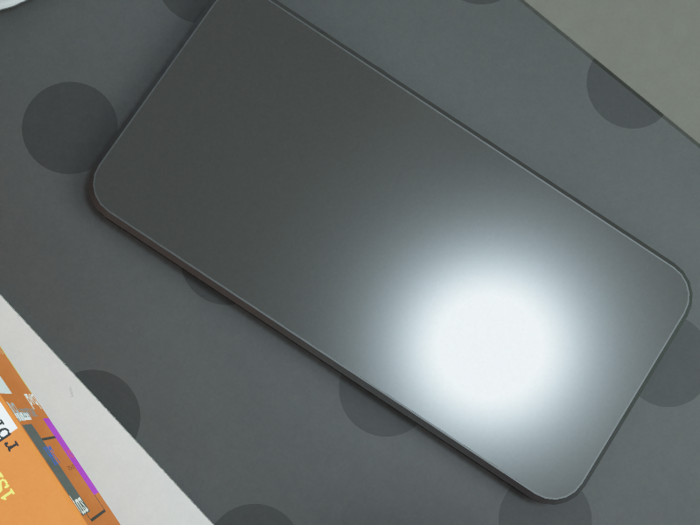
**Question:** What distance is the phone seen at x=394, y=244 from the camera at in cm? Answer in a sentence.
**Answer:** It's roughly 30.7 cm from the lens.

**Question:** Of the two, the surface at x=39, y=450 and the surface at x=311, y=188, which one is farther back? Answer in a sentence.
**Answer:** The surface at x=311, y=188 is deeper.

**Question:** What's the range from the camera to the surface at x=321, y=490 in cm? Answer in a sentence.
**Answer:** It's 30.5 cm away.

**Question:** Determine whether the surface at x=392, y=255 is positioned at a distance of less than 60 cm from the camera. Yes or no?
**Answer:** yes

